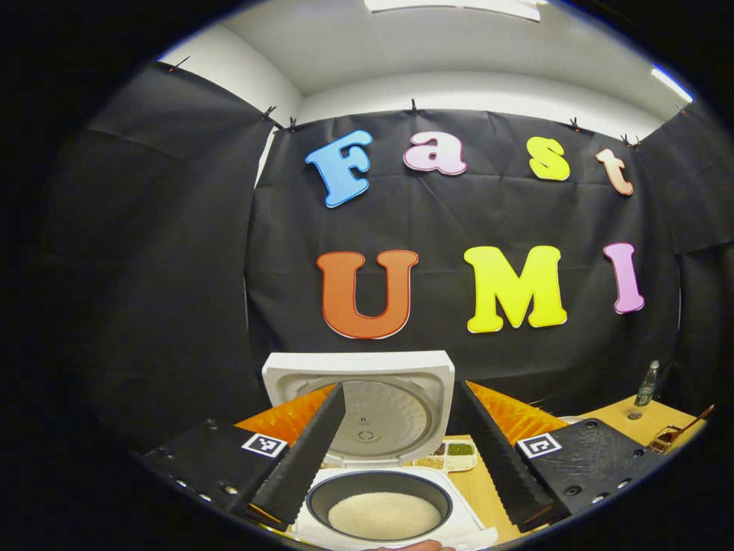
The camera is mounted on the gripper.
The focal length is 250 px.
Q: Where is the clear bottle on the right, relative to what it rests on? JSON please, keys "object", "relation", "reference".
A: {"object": "bottle", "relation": "on", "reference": "wooden table"}
Q: Please tell me the depth of the spot at <612, 260> as seen from the camera. In m, please. Number only.
A: 0.538
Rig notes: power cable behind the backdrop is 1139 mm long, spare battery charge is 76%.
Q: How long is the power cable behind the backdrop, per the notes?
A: 1139 mm
Q: What is the depth value of the spot at <330, 252> in m? Number only.
A: 0.791
Q: Quick one: depth of the small divided dish at <451, 454> in m? Number only.
A: 0.435
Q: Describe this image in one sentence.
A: A fisheye view from a gripper shows its two dark jaws in front of an open white cooker with white grains in its pot, with colourful letters spelling "Fast UMI" on a black cloth backdrop.
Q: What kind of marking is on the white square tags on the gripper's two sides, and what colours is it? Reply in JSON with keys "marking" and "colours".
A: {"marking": "square fiducial marker pattern", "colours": ["black", "white"]}
Q: how far is the small divided dish at <451, 454> from the spot at <506, 302> in real life
In m, please. Number only.
A: 0.537
